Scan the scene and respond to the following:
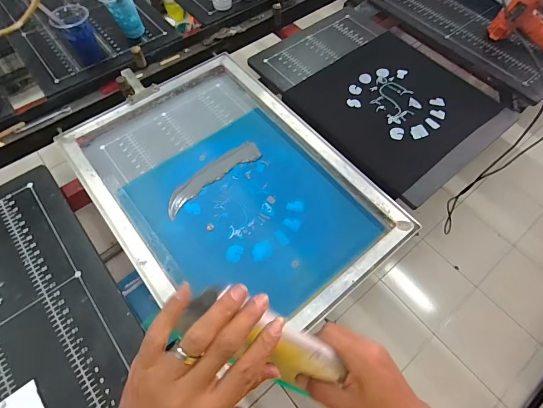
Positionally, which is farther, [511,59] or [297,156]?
[511,59]

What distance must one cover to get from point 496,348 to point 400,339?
1.317 feet

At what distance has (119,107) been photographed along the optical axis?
806 millimetres

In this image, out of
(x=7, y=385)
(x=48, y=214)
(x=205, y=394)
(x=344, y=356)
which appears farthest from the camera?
(x=48, y=214)

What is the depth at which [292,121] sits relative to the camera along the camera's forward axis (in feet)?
2.55

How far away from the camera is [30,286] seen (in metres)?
0.61

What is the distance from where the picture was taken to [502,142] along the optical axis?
1.47 m

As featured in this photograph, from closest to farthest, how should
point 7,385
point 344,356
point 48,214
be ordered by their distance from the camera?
1. point 344,356
2. point 7,385
3. point 48,214

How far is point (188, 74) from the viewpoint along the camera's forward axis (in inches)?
33.74

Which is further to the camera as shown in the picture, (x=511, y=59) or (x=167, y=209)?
(x=511, y=59)

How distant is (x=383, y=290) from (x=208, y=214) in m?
1.06

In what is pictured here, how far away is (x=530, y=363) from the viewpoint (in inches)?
51.53

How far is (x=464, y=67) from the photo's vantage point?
94.4cm

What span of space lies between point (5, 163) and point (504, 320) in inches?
72.84

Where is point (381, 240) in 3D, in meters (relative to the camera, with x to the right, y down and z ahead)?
(0.208, 0.069, 0.612)

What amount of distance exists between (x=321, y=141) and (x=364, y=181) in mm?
138

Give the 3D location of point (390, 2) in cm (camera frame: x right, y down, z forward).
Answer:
(39.5, -66.9, 107.1)

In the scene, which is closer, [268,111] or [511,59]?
[268,111]

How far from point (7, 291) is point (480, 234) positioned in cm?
170.9

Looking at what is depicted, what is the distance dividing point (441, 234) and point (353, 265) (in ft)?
3.70

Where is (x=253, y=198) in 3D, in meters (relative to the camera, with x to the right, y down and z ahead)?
(-0.038, -0.011, 0.694)

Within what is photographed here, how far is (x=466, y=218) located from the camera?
149.4 cm

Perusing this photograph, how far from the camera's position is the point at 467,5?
1059 millimetres
